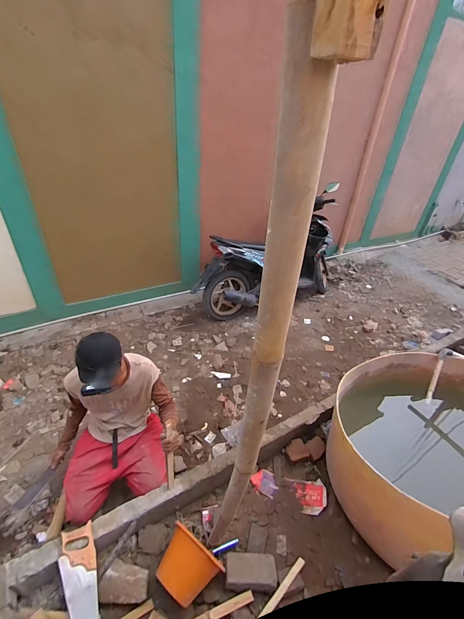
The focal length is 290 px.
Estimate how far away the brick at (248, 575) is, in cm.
116.1
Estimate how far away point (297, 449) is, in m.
1.611
